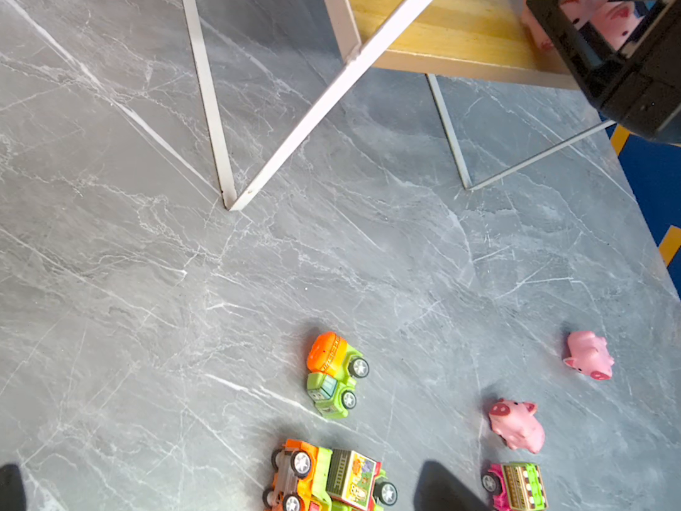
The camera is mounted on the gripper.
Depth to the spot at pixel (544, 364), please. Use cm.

approximately 48.8 centimetres

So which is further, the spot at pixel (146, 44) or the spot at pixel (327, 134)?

the spot at pixel (327, 134)

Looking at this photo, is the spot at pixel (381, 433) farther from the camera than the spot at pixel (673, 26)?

yes

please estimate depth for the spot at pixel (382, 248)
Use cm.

approximately 40.1 centimetres

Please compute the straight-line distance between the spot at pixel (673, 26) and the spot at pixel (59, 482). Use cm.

approximately 35.4 centimetres

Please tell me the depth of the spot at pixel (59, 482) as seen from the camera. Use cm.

approximately 20.2 centimetres

